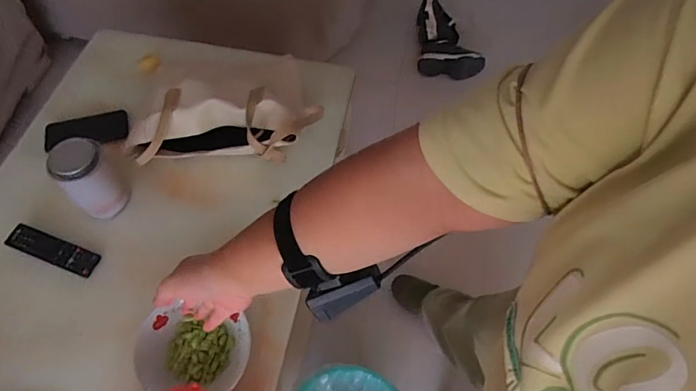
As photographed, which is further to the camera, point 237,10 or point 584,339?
point 237,10

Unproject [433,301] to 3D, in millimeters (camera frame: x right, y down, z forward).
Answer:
(224, 278, 1180)

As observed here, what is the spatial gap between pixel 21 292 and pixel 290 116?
55.7 cm

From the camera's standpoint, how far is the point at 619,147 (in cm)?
22.6

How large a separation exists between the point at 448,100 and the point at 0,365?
1553mm

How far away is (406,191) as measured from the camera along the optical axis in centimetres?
31.4

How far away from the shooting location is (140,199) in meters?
0.81

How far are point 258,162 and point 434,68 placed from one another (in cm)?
103.6

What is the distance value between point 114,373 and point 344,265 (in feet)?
1.70

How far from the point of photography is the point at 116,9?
1.55 m

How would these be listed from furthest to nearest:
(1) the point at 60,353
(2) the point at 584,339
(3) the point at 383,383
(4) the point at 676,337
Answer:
(3) the point at 383,383, (1) the point at 60,353, (2) the point at 584,339, (4) the point at 676,337

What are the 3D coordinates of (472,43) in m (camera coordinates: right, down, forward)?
(0.521, -0.640, 1.899)

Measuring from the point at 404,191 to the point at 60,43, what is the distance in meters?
1.75

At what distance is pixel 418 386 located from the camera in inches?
43.61

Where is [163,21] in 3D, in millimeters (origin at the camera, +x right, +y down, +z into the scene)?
(-643, -606, 1503)

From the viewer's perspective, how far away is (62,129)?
0.87m

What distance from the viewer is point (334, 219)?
0.34 meters

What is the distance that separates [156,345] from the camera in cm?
67.1

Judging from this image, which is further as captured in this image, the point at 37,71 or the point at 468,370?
the point at 37,71

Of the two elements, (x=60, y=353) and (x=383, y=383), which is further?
(x=383, y=383)

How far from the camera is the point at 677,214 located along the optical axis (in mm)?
187

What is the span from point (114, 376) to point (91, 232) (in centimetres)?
26.5

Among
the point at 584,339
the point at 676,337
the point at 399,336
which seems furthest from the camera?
the point at 399,336
